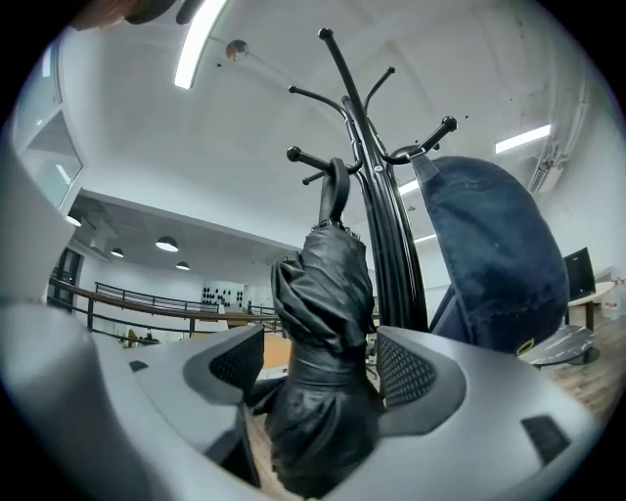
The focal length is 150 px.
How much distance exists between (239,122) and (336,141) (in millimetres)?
1579

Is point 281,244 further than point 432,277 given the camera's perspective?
No

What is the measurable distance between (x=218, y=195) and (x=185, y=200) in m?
0.50

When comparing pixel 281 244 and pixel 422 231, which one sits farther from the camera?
pixel 422 231

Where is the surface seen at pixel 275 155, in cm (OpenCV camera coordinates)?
(-69.1, -169.6, 227.4)

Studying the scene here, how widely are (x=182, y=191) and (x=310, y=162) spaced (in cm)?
231.0

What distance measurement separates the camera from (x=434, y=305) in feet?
12.96

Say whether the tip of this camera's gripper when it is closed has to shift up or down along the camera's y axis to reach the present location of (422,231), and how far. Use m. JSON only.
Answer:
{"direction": "up", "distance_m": 0.702}

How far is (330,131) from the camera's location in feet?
6.63

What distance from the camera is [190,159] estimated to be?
157.1 cm

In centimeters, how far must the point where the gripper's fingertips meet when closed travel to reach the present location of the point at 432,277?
569.1

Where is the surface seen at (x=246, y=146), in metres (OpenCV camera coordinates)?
(-1.076, -1.677, 1.932)

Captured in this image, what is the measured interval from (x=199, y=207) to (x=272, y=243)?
118.2cm

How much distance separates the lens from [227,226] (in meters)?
1.80

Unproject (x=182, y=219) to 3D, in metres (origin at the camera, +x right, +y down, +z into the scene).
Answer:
(-1.665, -0.405, 1.471)

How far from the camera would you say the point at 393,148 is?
2150 millimetres

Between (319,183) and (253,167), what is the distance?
1411 mm

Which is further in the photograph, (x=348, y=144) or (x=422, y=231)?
(x=422, y=231)

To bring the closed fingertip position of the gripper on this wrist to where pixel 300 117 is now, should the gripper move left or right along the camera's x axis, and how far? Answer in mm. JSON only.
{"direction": "left", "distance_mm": 210}

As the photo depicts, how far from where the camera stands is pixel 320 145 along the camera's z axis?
225.1cm

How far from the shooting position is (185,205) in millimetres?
1473

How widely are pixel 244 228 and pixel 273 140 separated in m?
1.52

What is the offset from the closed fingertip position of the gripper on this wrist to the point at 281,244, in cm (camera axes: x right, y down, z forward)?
(-54.6, -18.0, 228.8)

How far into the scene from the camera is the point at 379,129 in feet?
6.23

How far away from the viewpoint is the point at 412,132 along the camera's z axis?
5.950ft
